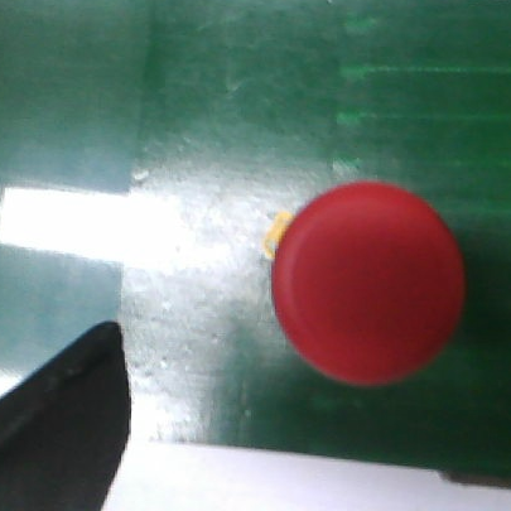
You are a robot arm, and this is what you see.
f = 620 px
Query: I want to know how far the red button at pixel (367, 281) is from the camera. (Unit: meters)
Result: 0.135 meters
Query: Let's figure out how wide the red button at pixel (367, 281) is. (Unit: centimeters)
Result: 4.3 centimeters
